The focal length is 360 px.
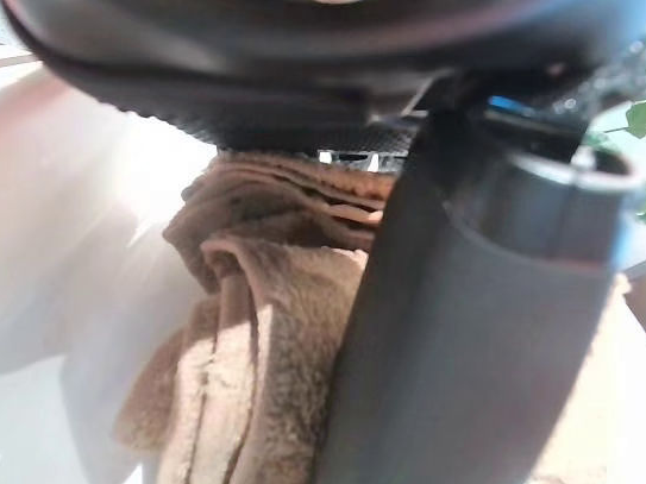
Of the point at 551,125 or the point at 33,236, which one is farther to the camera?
the point at 33,236

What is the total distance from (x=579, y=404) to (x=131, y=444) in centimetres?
11.8

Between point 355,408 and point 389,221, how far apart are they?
0.105 feet

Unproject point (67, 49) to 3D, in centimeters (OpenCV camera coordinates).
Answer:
(-3.7, -2.8, 5.1)

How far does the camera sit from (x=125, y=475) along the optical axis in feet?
0.301

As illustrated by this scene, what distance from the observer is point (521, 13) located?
0.146ft

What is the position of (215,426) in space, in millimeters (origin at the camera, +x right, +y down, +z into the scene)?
(-21, 36, 70)

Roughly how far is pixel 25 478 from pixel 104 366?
0.031 meters

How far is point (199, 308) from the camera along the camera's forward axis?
79 millimetres

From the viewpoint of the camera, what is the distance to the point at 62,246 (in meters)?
0.132

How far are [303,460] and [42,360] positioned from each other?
85mm

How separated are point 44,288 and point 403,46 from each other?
0.443 ft

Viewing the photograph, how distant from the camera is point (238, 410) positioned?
0.232 ft

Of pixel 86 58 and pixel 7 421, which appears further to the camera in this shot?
pixel 7 421

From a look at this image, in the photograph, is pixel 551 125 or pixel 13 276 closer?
pixel 551 125

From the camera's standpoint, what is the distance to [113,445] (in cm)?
9.5

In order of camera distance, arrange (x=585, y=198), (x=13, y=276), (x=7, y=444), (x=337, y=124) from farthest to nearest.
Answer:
1. (x=13, y=276)
2. (x=7, y=444)
3. (x=337, y=124)
4. (x=585, y=198)

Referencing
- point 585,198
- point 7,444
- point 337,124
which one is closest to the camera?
point 585,198

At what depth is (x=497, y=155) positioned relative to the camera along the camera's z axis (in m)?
0.048

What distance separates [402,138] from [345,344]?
1.62 inches

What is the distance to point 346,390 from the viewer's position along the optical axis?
0.064 metres

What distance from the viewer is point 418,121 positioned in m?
0.063

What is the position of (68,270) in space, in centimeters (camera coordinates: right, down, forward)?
(-9.0, 1.0, 12.7)
